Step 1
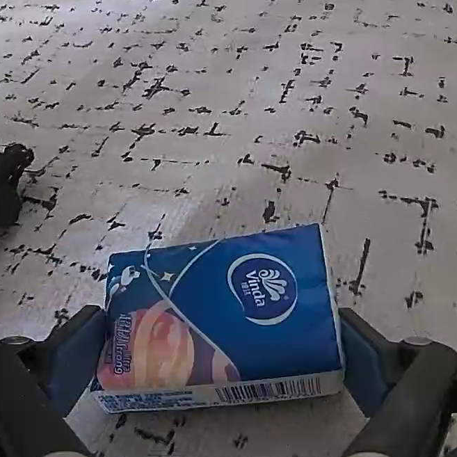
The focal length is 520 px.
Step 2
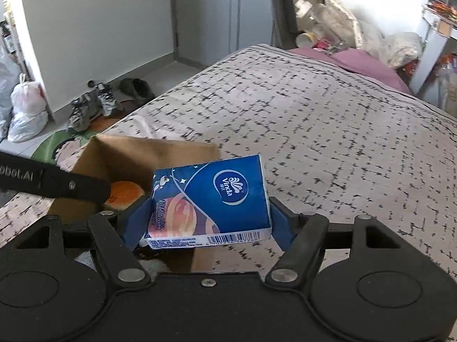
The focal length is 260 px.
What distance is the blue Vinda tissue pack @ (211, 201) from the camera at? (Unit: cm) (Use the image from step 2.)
12.8 cm

